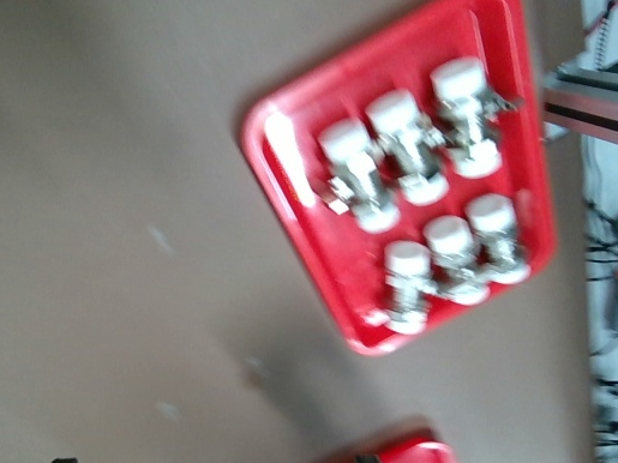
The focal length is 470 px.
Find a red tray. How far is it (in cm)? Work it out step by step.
Position in the image: (483, 26)
Endpoints: (293, 239), (538, 107)
Size in pixels = √((538 - 293)² + (239 - 107)²) = 278 px
Physical size ≈ 26.7 cm
Distance from the camera = focal length · physical size / size in pixels = 470 · 26.7 / 278 = 45.1 cm
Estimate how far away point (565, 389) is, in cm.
73.5
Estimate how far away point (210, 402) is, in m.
0.614
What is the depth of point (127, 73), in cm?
39.2
